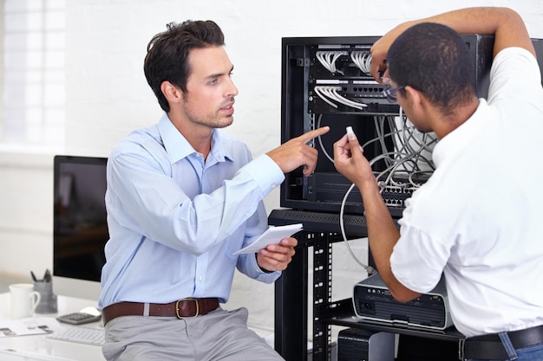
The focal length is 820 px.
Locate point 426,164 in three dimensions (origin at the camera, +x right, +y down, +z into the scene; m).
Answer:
(0.38, -0.04, 2.04)

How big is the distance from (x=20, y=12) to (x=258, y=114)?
2.07m

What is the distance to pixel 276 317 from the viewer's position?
6.58 feet

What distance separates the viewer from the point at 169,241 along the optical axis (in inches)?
73.7

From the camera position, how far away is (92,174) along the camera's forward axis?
8.84ft

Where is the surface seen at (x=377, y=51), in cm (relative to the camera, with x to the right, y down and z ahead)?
(23, -27, 174)

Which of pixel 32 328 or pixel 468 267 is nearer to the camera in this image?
pixel 468 267

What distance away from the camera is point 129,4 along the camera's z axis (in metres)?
3.01

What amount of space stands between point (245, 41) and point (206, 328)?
1100 mm

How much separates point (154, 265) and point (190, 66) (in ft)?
1.64

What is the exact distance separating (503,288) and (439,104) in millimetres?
357

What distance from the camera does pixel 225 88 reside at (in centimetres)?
204

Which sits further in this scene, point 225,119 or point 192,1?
point 192,1

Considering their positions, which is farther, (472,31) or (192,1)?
(192,1)

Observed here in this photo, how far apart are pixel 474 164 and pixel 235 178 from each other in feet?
2.02

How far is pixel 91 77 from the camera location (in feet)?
10.2

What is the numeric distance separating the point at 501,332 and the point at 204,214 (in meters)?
0.69

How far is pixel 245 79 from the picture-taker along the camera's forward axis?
2742mm

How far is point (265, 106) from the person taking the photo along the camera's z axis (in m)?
2.72

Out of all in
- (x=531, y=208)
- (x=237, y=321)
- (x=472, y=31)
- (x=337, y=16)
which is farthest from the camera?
(x=337, y=16)

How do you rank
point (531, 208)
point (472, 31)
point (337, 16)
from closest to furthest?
point (531, 208), point (472, 31), point (337, 16)

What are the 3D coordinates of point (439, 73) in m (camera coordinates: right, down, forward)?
(0.30, -0.19, 1.48)

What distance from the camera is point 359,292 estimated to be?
2.01 metres
